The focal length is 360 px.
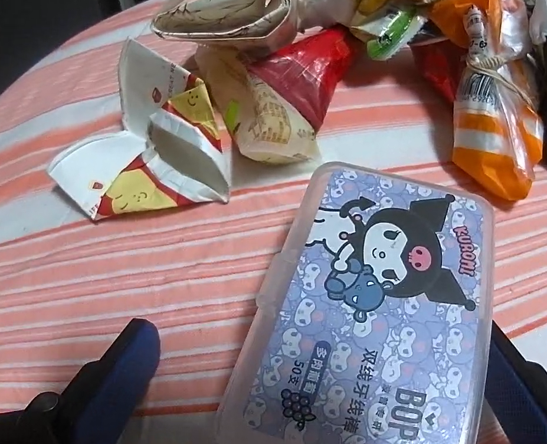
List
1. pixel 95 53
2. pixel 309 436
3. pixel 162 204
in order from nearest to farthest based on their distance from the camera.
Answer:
pixel 309 436 < pixel 162 204 < pixel 95 53

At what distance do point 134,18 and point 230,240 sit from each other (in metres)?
0.26

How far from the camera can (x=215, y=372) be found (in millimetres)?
101

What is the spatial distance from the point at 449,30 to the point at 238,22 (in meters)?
0.10

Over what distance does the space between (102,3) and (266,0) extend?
1.917ft

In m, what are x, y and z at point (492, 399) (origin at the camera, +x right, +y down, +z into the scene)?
(0.060, 0.050, 0.079)

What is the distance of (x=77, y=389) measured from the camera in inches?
2.76

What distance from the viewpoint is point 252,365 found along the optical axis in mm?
78

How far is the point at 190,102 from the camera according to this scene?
0.13 meters

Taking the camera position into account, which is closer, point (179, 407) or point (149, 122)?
point (179, 407)

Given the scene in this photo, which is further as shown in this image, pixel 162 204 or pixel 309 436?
pixel 162 204

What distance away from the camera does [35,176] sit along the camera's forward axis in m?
0.16

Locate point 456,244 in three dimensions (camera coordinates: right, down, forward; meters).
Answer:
(0.049, 0.006, 0.089)

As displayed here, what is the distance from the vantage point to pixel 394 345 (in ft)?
0.25

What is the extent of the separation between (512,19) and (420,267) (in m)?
0.13

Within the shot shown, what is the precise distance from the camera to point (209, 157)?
0.13 meters

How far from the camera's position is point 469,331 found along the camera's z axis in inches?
2.97

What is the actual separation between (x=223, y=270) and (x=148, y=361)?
4.0 cm

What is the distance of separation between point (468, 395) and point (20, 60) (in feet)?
2.90

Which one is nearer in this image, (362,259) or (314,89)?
(362,259)

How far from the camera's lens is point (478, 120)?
12.1 cm

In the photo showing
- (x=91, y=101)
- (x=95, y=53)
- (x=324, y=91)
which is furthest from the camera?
(x=95, y=53)

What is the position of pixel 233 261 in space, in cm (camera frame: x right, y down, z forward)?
(-1.4, 1.3, 12.3)
